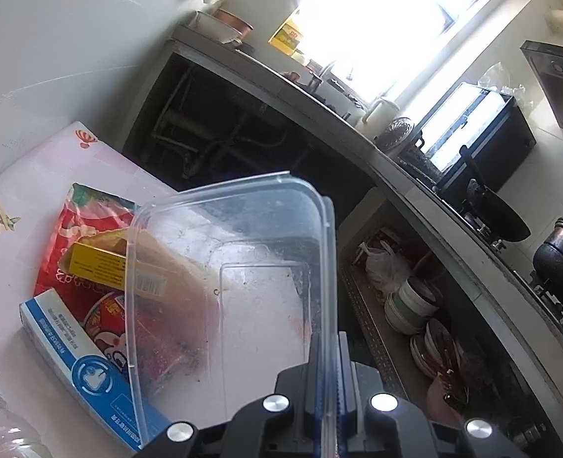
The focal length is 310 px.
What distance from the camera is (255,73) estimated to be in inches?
40.27

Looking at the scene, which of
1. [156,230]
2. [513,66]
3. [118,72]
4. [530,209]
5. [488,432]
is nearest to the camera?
[488,432]

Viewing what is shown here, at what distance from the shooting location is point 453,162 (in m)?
1.129

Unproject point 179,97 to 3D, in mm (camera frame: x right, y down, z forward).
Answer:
(-536, -681, 1414)

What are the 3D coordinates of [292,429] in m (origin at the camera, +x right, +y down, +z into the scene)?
(0.002, 0.052, 0.068)

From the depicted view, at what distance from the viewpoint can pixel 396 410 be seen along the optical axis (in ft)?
0.215

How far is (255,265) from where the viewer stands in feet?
0.497

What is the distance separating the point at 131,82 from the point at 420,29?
1.647 metres

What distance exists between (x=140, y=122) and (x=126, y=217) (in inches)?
37.07

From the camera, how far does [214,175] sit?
60.52 inches

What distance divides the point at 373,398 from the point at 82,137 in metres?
0.672

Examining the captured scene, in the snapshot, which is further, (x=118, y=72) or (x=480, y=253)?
(x=118, y=72)

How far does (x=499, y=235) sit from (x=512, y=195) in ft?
1.594

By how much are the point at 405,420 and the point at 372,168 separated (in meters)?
1.192

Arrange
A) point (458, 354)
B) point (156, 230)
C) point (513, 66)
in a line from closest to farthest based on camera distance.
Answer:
1. point (156, 230)
2. point (458, 354)
3. point (513, 66)

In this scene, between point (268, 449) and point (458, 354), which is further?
point (458, 354)

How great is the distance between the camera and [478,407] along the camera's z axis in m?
0.582

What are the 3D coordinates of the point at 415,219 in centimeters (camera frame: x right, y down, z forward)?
(40.8, -3.7, 87.8)

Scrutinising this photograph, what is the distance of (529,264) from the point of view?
90.9 cm

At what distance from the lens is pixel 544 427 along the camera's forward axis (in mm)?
499

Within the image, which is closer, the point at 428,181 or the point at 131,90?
the point at 131,90

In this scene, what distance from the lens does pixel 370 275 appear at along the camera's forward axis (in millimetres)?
1128

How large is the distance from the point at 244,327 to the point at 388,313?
0.918 metres
